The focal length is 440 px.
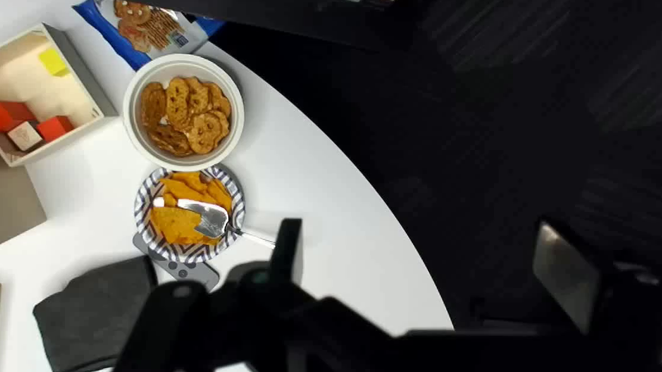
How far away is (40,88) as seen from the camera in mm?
603

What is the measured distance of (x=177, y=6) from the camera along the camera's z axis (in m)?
0.544

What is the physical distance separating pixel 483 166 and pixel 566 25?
559 millimetres

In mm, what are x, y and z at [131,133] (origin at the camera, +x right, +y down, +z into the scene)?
(-263, -70, 579)

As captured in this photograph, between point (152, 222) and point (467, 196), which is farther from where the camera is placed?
point (467, 196)

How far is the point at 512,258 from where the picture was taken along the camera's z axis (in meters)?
1.615

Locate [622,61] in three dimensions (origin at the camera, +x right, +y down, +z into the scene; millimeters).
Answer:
(1038, -446, 1549)

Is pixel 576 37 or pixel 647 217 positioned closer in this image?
pixel 576 37

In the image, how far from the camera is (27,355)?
658 mm

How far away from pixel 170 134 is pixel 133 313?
0.273 meters

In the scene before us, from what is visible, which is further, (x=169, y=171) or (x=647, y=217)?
(x=647, y=217)

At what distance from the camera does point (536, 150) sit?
1.566 meters

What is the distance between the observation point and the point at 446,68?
147.4 centimetres

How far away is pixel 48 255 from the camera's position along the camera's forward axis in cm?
64.0

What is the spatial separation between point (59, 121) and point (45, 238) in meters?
0.177

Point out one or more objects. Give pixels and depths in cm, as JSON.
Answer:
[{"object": "metal utensil", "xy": [212, 219], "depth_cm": 64.7}, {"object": "folded dark cloth", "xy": [97, 313], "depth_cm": 63.3}, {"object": "dark floor", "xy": [487, 129], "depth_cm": 152.8}]

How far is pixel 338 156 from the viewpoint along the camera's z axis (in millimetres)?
682

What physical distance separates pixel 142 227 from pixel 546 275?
1.911ft
